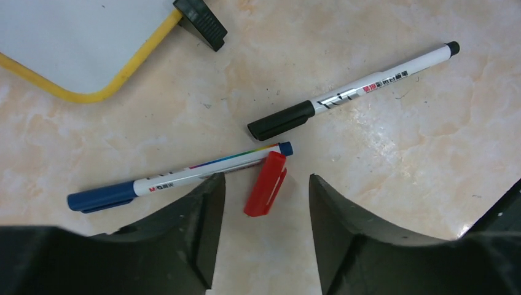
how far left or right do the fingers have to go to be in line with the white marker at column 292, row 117 Right: 1.7 centimetres
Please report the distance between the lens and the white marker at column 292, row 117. Approximately 16.3 centimetres
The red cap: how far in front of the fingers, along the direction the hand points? Approximately 0.9 centimetres
